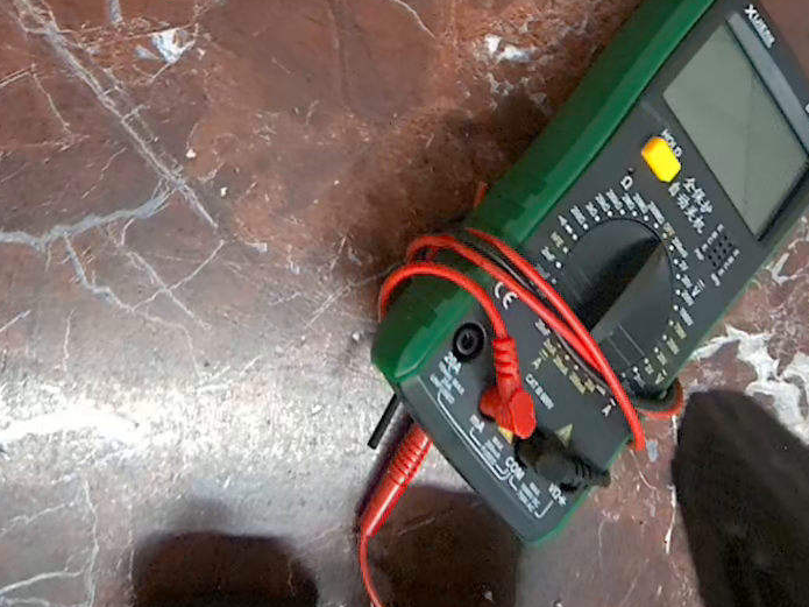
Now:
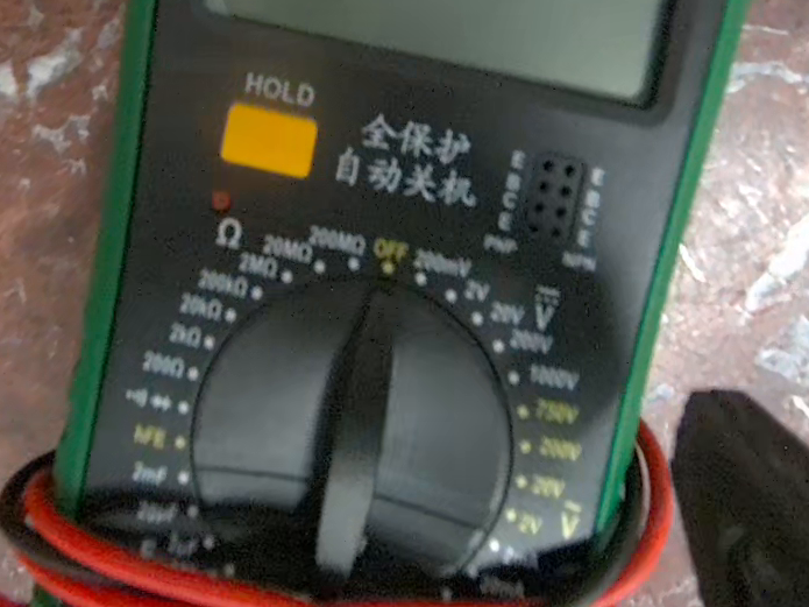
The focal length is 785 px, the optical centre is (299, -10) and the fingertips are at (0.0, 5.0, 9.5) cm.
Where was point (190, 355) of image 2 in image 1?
[588, 218]
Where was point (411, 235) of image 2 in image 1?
[677, 229]
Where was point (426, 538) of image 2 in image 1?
[618, 351]
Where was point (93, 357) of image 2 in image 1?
[550, 193]
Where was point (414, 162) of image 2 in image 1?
[693, 203]
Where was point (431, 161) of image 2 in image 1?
[697, 207]
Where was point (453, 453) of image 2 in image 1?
[642, 324]
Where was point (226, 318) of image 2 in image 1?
[607, 213]
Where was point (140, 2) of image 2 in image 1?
[638, 74]
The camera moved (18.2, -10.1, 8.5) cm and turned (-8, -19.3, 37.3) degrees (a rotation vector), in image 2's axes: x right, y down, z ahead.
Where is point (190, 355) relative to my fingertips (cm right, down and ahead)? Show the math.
Match in image 1: (588, 218)
Lens distortion: small
Corrected for the turn = (588, 218) rotated by (8, 19.3, -37.3) degrees = (989, -215)
Parallax in x = 989 − 190 = 799 px
Pixels from centre = 989 − 299 = 690 px
Depth = (focal length × move right − pixels from centre × move ahead) / parallax = (785 × 18.2 − 690 × 8.5) / 799 = (14287 − 5865) / 799 = 8422 / 799 = 10.5 cm
Right of the camera ≈ -1.5 cm
Down from the camera ≈ 4.6 cm
Offset = (right, down, depth) − fingertips = (-1.5, 4.6, 10.5) − (0.0, 5.0, 9.5) = (-1.5, -0.4, 1.0) cm
Between the fingers? maybe
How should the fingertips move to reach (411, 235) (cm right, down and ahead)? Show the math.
Match in image 1: (677, 229)
Lens distortion: small
Corrected for the turn = (677, 229) rotated by (8, 19.3, -37.3) degrees = (1118, -279)
Parallax in x = 1118 − 411 = 707 px
Pixels from centre = 1118 − 299 = 819 px
Depth = (focal length × move right − pixels from centre × move ahead) / parallax = (785 × 18.2 − 819 × 8.5) / 707 = (14287 − 6961.5) / 707 = 7325.5 / 707 = 10.4 cm
Right of the camera ≈ 1.5 cm
Down from the camera ≈ 3.0 cm
Offset = (right, down, depth) − fingertips = (1.5, 3.0, 10.4) − (0.0, 5.0, 9.5) = (1.5, -2.0, 0.9) cm
Between the fingers? no
